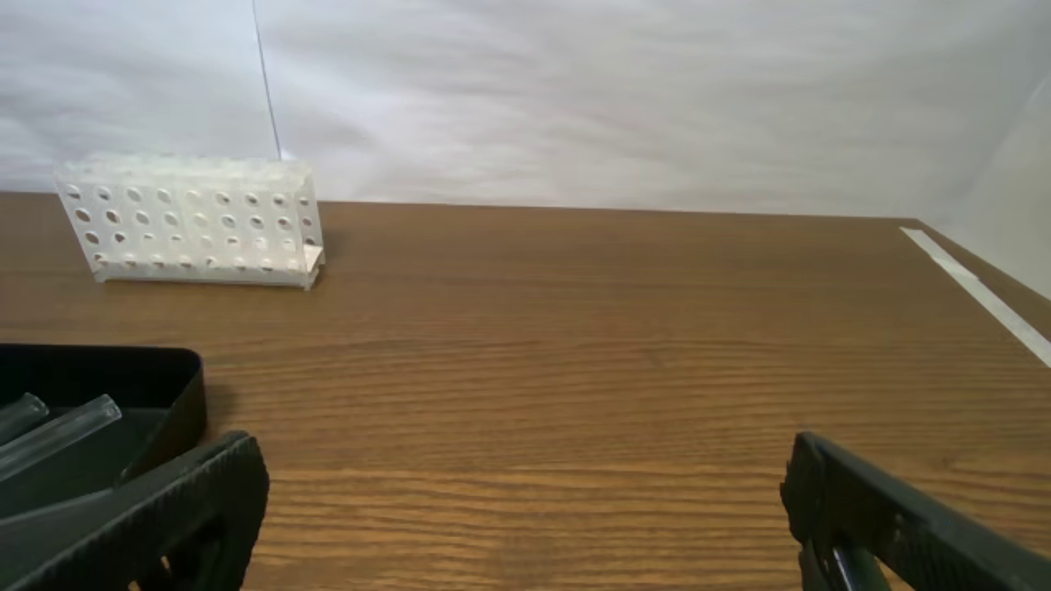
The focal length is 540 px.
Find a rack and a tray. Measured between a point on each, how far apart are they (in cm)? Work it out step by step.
Rack: pixel (194, 222), depth ≈ 42.3 cm
Tray: pixel (114, 365), depth ≈ 31.1 cm
Difference in the image plane ≈ 10.3 cm
Depth difference = 42.3 - 31.1 = 11.2 cm
Straight-line distance = √(difference in the image plane² + depth difference²) = √(10.3² + 11.2²) = 15.2 cm
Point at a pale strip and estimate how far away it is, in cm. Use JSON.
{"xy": [969, 288], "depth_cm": 53.0}
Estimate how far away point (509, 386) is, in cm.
36.8
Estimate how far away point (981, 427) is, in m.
0.362
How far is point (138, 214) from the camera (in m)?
0.417
